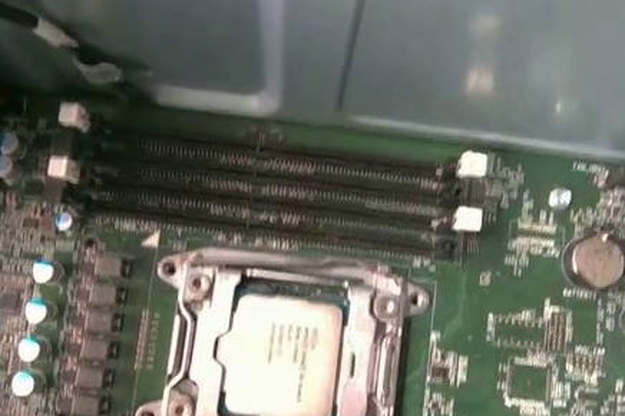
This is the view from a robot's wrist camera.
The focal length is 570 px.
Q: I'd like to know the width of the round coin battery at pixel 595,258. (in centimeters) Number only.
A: 2.3
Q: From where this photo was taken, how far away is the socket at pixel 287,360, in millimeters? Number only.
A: 207
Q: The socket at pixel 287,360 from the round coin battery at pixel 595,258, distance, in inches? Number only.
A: 4.9
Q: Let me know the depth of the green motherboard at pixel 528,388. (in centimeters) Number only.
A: 21.5
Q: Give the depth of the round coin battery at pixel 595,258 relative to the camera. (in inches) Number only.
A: 8.5
